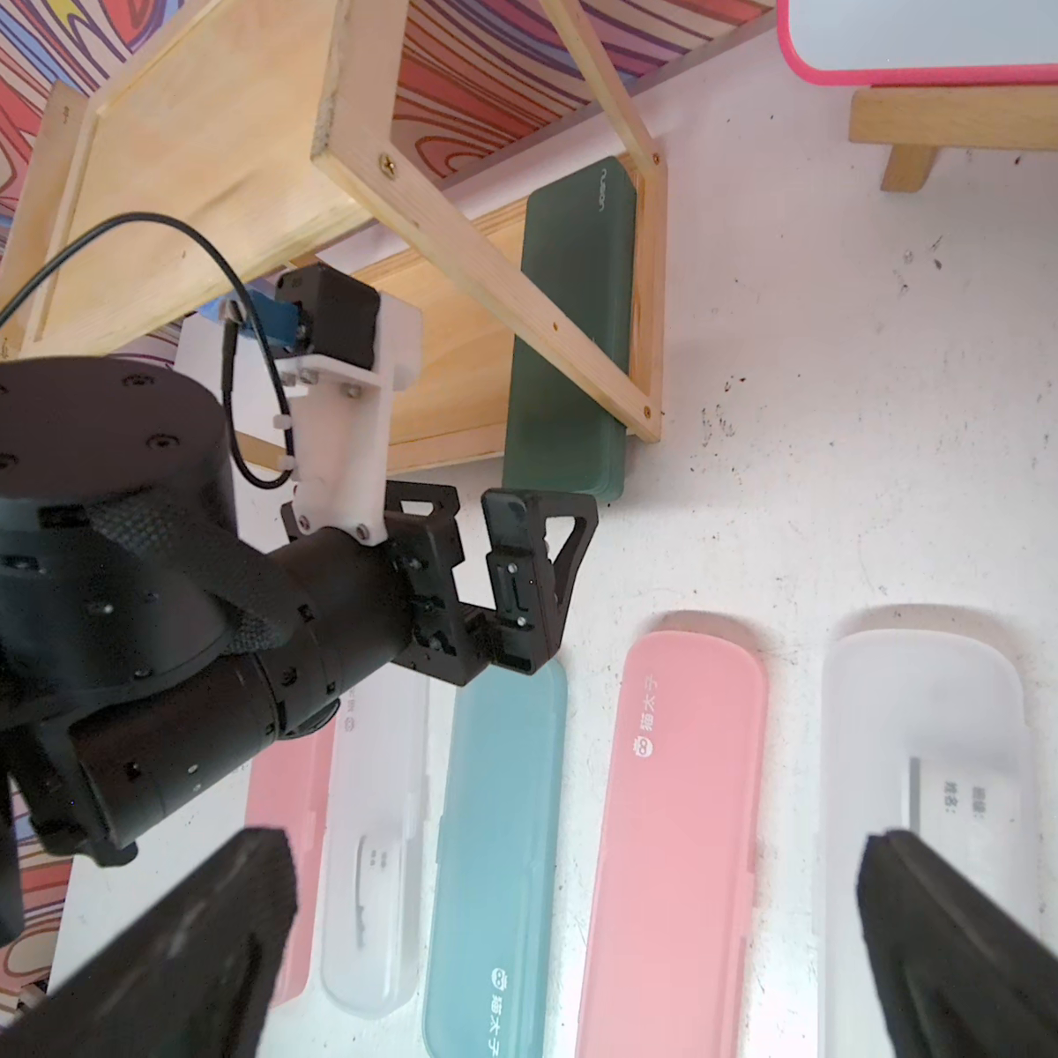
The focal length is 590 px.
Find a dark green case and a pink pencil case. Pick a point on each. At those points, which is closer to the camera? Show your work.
Dark green case: at (581, 214), depth ≈ 36.2 cm
Pink pencil case: at (675, 872), depth ≈ 28.4 cm
Compare the depths: 28.4 < 36.2
Closer to the camera: pink pencil case
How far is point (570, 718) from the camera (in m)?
0.35
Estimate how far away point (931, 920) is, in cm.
7.0
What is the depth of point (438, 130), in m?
0.51
